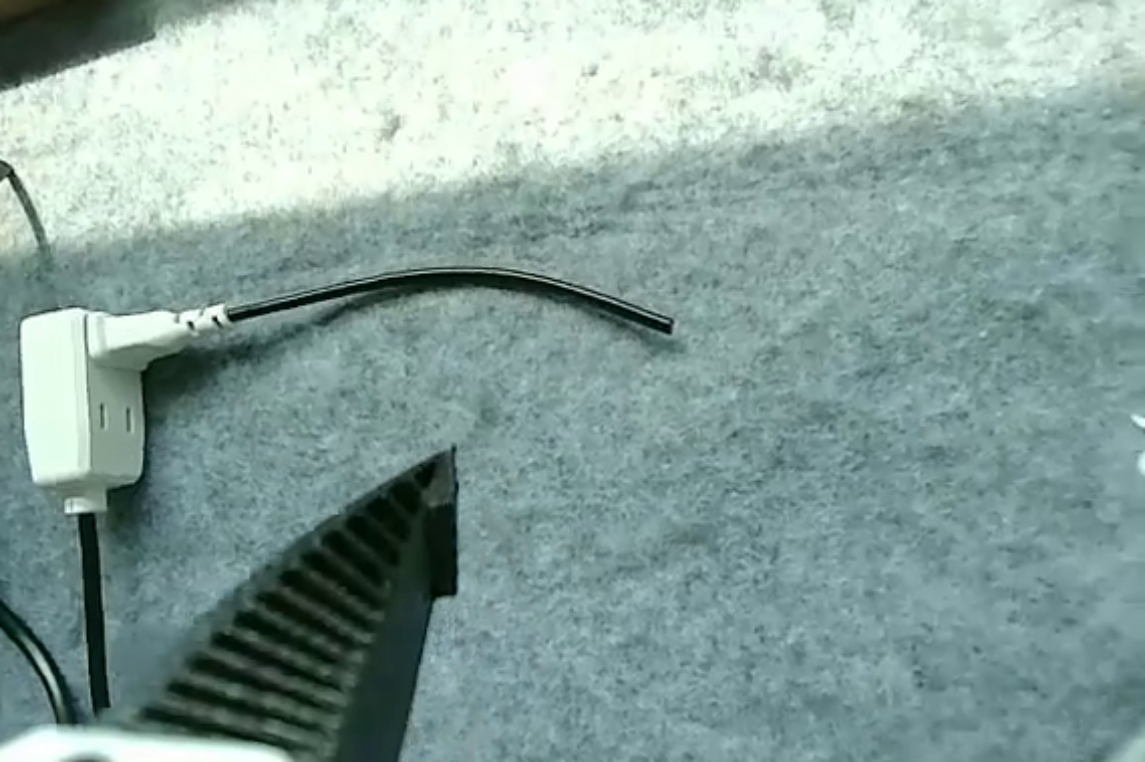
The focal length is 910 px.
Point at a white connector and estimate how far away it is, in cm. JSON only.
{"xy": [85, 358], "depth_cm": 25.2}
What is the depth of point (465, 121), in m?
0.262
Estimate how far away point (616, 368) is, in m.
0.241
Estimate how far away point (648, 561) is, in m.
0.233
